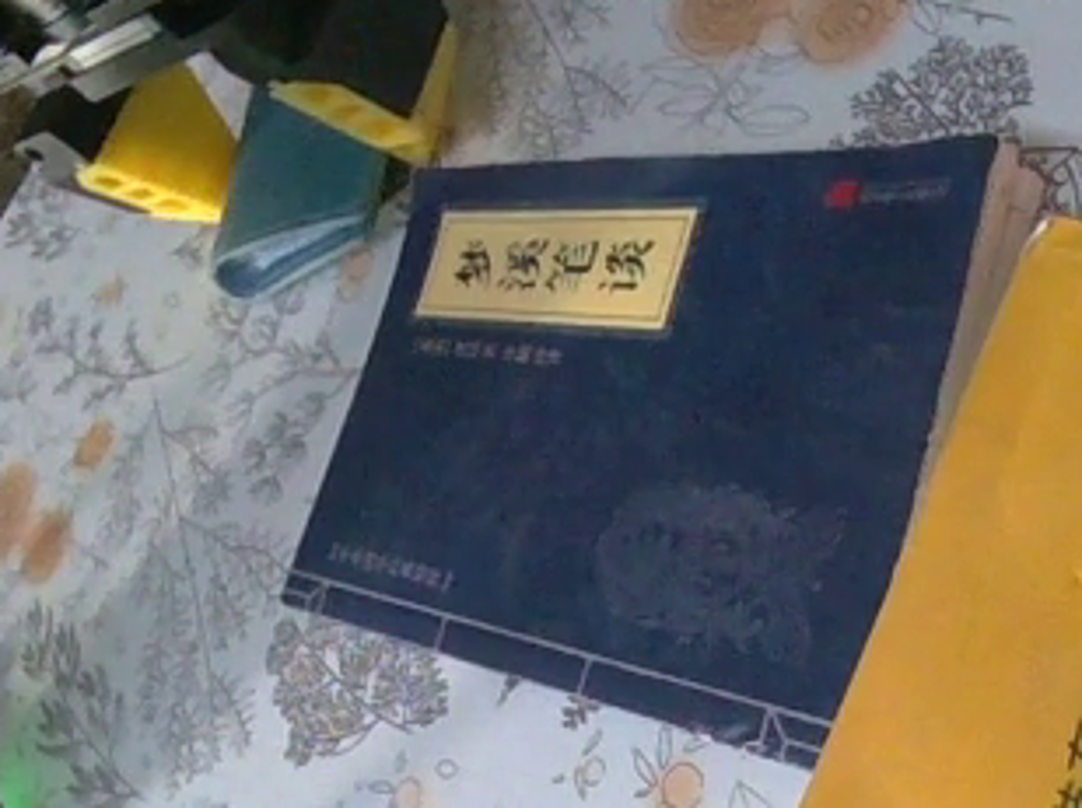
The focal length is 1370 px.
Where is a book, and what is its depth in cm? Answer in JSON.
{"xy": [663, 383], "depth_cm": 31.2}
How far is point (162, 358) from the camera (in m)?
0.47
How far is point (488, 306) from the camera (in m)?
0.36
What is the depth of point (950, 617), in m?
0.24
